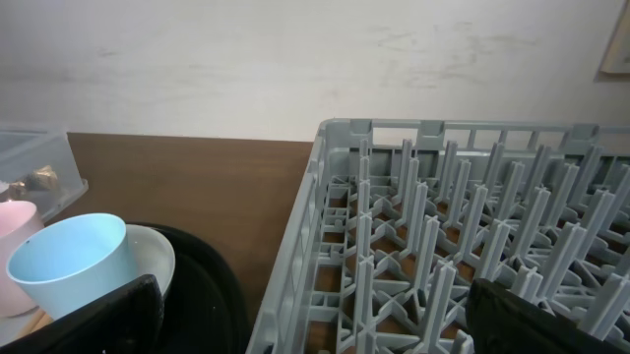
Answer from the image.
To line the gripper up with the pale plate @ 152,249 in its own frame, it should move 18 cm left and 15 cm down.
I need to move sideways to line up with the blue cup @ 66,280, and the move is 16 cm left.
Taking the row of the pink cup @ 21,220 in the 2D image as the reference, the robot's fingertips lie below it.
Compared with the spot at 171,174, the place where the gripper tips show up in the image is lower.
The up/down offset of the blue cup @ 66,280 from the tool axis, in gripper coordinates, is 8 cm down.
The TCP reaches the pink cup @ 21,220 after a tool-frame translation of 26 cm left, 8 cm down and 17 cm forward.
